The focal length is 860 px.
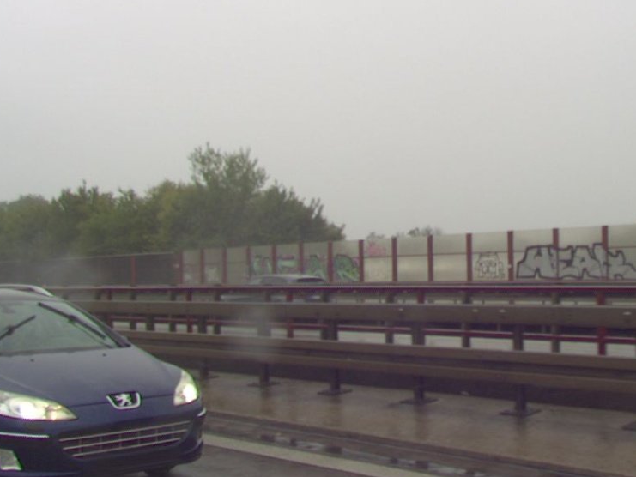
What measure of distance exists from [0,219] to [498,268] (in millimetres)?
52383

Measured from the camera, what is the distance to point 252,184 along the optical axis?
49.9m

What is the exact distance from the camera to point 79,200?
63282 mm

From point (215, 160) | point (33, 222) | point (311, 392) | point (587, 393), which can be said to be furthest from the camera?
point (33, 222)

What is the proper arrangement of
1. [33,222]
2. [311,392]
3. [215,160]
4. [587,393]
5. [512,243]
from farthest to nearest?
[33,222]
[215,160]
[512,243]
[311,392]
[587,393]

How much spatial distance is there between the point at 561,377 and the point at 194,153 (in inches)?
1708

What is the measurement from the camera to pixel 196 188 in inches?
2081

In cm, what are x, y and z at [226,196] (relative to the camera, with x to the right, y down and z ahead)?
(-500, -222, 4849)

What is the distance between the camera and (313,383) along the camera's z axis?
36.4 ft

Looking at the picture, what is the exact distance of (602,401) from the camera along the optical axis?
8.17 m

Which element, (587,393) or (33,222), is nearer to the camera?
(587,393)

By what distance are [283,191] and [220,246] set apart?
5.09 meters

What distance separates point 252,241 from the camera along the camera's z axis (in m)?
50.1

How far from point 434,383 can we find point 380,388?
0.86m

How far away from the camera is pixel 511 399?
892 centimetres

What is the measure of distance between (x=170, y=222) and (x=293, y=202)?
9.13 metres

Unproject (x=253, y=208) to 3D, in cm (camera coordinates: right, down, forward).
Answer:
(-366, -174, 5118)

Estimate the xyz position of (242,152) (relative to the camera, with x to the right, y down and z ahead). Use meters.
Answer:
(-4.25, -4.80, 50.43)

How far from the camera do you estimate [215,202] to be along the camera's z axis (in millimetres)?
48475

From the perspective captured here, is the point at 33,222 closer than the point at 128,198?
No

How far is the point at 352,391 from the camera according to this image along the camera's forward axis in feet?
33.9

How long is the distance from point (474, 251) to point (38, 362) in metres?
26.2

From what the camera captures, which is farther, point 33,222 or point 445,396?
point 33,222
